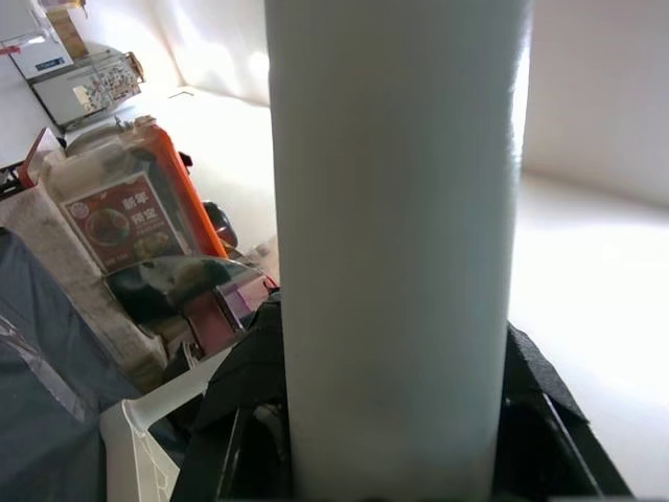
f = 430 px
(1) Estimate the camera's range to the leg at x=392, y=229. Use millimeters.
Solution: 54 mm
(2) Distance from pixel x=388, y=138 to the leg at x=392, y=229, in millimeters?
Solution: 11 mm
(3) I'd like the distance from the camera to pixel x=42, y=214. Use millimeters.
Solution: 845 mm
